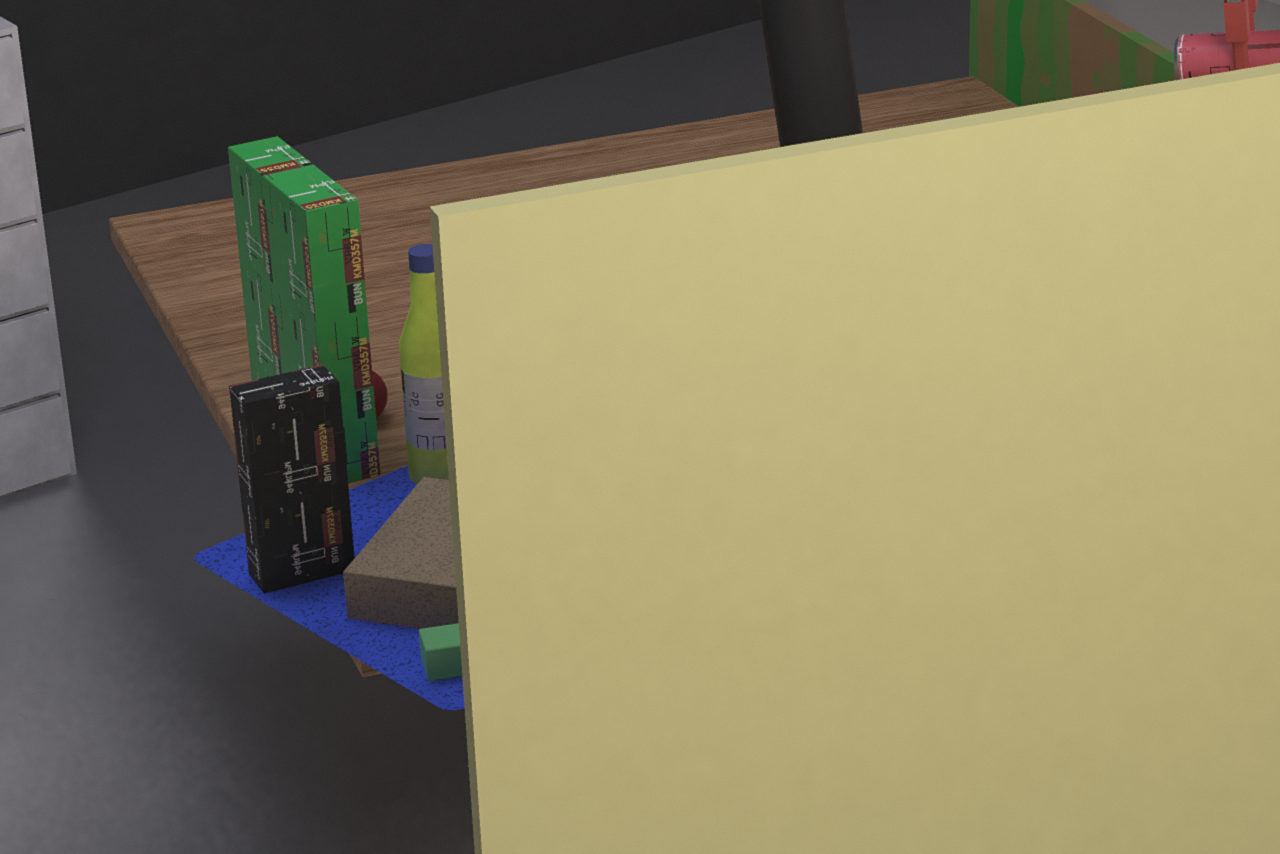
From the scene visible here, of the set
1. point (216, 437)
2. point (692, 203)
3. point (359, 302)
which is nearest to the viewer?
point (692, 203)

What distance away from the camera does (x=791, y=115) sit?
2610 mm

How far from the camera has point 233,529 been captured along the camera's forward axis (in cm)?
419.2

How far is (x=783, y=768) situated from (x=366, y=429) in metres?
0.694

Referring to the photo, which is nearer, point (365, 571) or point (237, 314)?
point (365, 571)

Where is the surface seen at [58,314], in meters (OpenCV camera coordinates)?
(-0.980, -0.190, 4.903)

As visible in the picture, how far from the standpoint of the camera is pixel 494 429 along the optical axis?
2.018 m

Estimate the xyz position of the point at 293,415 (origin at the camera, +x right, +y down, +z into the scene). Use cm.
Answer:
(-30.1, -1.0, 252.7)

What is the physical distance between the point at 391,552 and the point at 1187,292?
75.6cm

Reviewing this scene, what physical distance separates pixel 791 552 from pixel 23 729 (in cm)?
183.6

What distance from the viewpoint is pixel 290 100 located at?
5.546 meters

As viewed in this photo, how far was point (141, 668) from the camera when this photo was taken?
3851 millimetres

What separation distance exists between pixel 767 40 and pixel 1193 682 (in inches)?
27.10

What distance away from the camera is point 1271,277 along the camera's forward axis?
2206mm

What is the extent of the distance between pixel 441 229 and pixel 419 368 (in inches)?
30.42

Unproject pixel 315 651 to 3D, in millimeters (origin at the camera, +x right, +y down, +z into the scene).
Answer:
(-432, 299, 3875)

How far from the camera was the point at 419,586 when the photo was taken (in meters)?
2.501

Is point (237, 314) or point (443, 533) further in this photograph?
point (237, 314)

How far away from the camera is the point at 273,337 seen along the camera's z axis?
9.216 ft

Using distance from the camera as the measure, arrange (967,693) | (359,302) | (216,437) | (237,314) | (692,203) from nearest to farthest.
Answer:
(692,203) < (967,693) < (359,302) < (237,314) < (216,437)

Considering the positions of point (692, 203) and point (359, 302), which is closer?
point (692, 203)

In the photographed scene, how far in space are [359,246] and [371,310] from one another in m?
0.460

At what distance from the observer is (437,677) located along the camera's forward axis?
2442 millimetres
